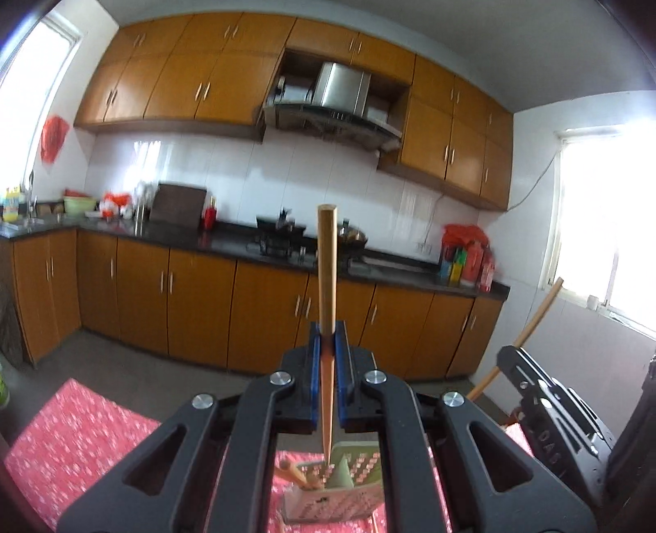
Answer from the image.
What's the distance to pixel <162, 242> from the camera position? 111.1 centimeters
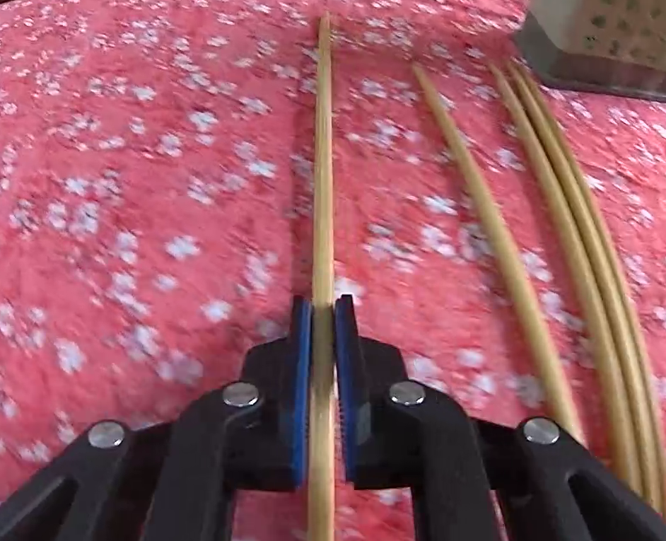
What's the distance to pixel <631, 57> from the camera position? 18.1 centimeters
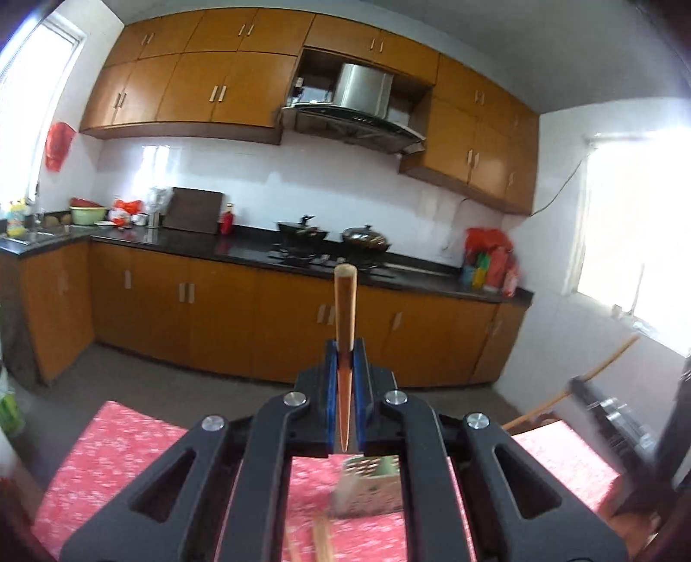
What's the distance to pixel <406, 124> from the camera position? 174.8 centimeters
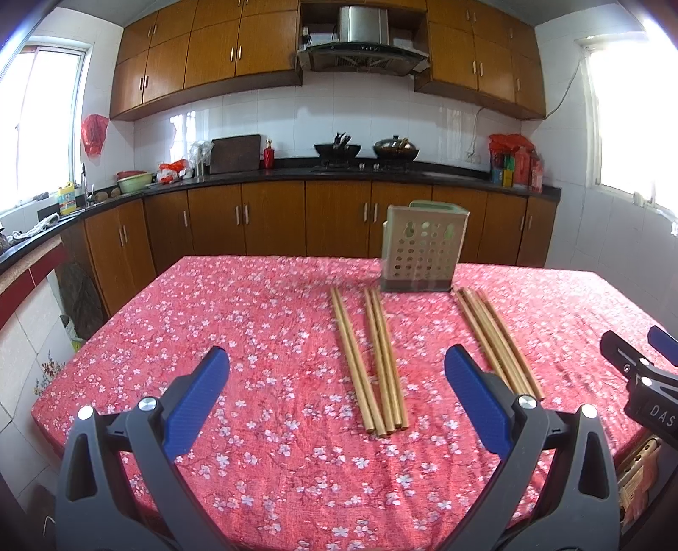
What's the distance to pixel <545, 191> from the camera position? 149.2 centimeters
